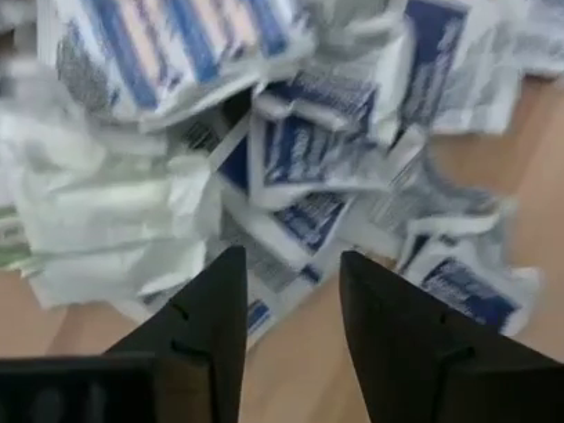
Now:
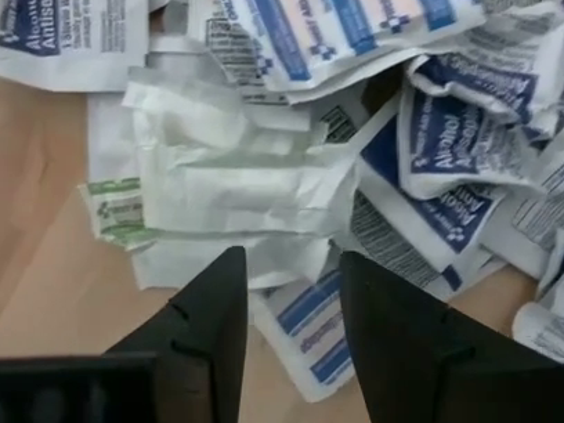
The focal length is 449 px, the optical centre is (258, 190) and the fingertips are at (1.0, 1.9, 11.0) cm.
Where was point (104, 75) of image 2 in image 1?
out of view
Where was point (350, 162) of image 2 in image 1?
[210, 175]
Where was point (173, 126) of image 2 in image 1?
[36, 153]
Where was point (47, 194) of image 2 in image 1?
out of view
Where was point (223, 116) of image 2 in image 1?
[84, 140]
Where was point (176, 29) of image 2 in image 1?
[28, 52]
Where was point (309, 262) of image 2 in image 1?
[192, 264]
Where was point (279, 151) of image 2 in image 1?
[144, 167]
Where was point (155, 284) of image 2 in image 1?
[61, 301]
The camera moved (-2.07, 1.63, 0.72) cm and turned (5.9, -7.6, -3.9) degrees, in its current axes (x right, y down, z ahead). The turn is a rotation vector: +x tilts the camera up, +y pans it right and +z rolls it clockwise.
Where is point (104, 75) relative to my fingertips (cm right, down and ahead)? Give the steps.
Same point in image 1: out of view, so can't triangulate
Estimated depth: about 12.1 cm
Right of the camera = (x - centre x) * depth / focal length = (104 - 258) * 12.1 / 449 = -4.2 cm
Down from the camera = (y - centre y) * depth / focal length = (75 - 190) * 12.1 / 449 = -3.1 cm
Offset = (right, down, depth) - fingertips = (-4.2, -3.1, 12.1) - (1.0, 1.9, 11.0) = (-5.2, -5.0, 1.1) cm
Between the fingers? no
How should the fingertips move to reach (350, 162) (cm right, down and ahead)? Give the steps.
Same point in image 1: (210, 175)
Lens distortion: small
Corrected for the turn = (210, 175) rotated by (-5.9, 7.6, 3.9) degrees = (269, 220)
Shift in x = 269 - 350 = -81 px
Pixels from centre = 269 - 258 = 11 px
Depth = (focal length * move right - pixels from centre * move ahead) / shift = (449 * (-2.07) - 11 * 0.72) / (-81) = (-929.43 - 7.92) / (-81) = -937.35 / (-81) = 11.6 cm
Right of the camera = (x - centre x) * depth / focal length = (350 - 258) * 11.6 / 449 = 2.4 cm
Down from the camera = (y - centre y) * depth / focal length = (162 - 190) * 11.6 / 449 = -0.7 cm
Offset = (right, down, depth) - fingertips = (2.4, -0.7, 11.6) - (1.0, 1.9, 11.0) = (1.4, -2.6, 0.6) cm
Between the fingers? no
